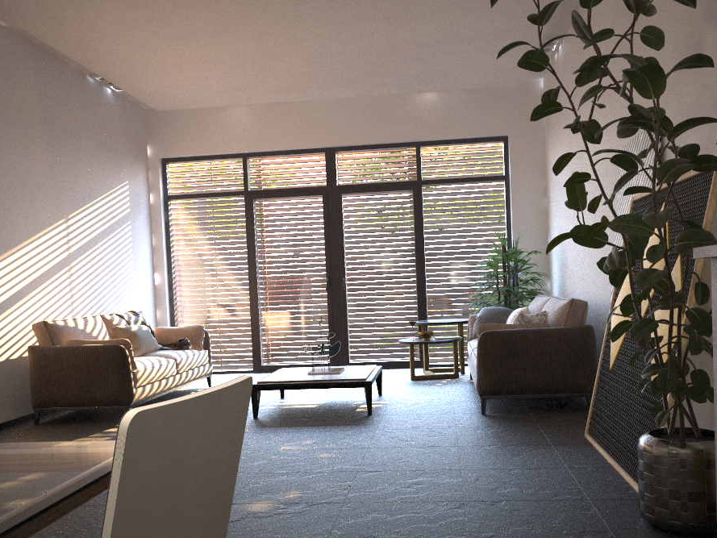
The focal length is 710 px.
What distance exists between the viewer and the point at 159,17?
6.17 m

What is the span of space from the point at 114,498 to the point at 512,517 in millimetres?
2540

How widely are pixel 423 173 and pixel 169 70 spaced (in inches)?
134

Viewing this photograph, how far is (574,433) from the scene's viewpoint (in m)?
4.89

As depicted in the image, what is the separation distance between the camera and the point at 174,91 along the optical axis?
330 inches

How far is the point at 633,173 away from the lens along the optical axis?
3.08 meters

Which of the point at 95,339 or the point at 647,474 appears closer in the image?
the point at 647,474

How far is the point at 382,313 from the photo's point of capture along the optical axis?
9359 millimetres

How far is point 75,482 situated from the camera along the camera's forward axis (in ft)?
4.65

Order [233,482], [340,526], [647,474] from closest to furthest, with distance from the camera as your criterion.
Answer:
1. [233,482]
2. [647,474]
3. [340,526]

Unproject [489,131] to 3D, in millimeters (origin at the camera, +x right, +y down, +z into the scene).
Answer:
(1650, -1713, 9077)

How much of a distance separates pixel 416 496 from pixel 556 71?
19.1ft

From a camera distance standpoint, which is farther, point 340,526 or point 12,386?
point 12,386

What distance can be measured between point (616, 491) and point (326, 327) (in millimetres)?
6189

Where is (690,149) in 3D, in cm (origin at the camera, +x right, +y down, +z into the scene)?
(136, -49, 295)

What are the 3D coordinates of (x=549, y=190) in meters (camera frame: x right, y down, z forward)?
(2.33, -0.95, 8.75)

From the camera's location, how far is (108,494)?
3.38ft

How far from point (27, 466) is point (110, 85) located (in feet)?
24.7

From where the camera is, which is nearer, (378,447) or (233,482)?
(233,482)

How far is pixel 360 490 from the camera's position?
12.2ft

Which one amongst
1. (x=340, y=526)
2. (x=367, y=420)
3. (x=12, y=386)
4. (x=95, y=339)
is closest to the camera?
(x=340, y=526)

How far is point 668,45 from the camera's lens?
166 inches

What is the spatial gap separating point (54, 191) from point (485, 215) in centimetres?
508
